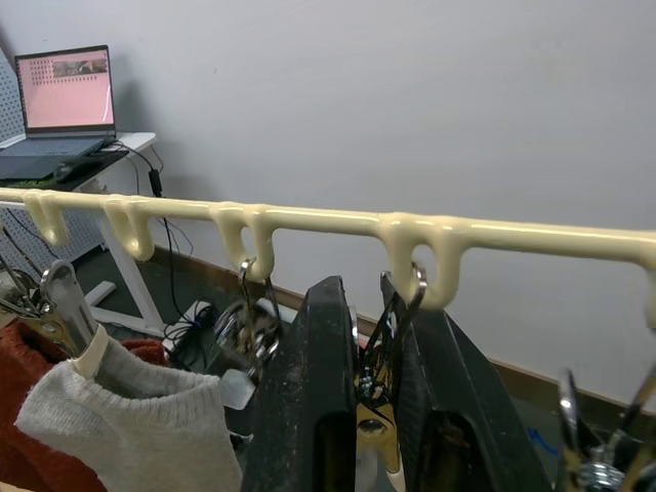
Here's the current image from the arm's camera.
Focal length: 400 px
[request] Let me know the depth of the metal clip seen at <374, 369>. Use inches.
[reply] 3 in
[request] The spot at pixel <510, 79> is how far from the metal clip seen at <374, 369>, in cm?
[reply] 72 cm
